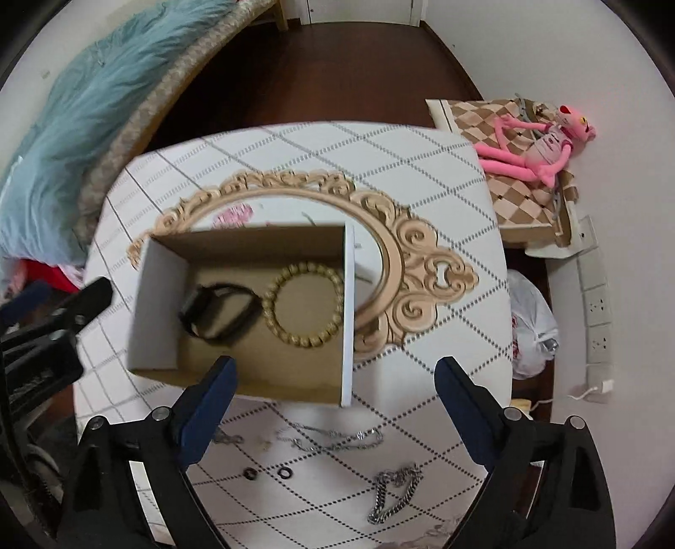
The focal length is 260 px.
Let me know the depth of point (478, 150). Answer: approximately 51.3 centimetres
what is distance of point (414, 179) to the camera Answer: approximately 26.0 centimetres
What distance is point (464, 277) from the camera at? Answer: approximately 22.9 centimetres
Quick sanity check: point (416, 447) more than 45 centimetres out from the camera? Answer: no
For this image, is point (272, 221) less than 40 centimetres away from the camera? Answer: yes
